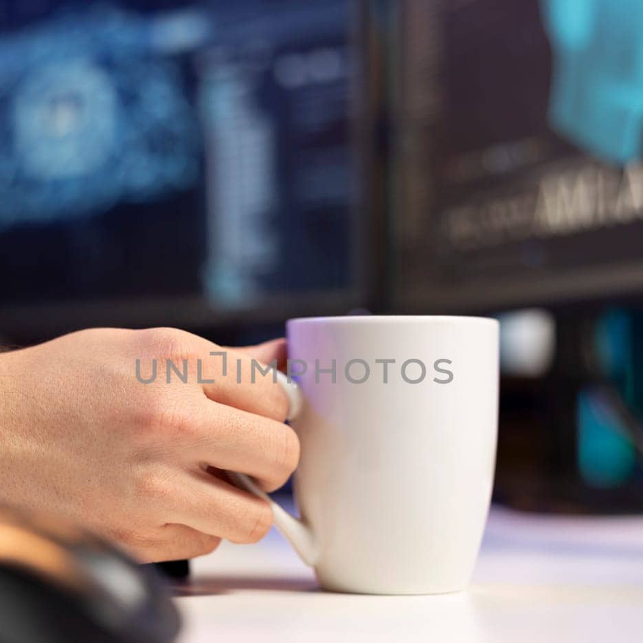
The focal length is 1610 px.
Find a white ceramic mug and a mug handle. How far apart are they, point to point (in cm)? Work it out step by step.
White ceramic mug: at (391, 448), depth ≈ 60.1 cm
Mug handle: at (282, 515), depth ≈ 61.7 cm
Difference in the image plane ≈ 4.9 cm
Depth difference = 61.7 - 60.1 = 1.6 cm
Straight-line distance = √(difference in the image plane² + depth difference²) = √(4.9² + 1.6²) = 5.2 cm
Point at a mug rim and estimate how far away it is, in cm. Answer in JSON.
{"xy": [392, 318], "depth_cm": 60.0}
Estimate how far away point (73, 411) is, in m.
0.610
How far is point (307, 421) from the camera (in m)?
0.618
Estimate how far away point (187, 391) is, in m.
0.605
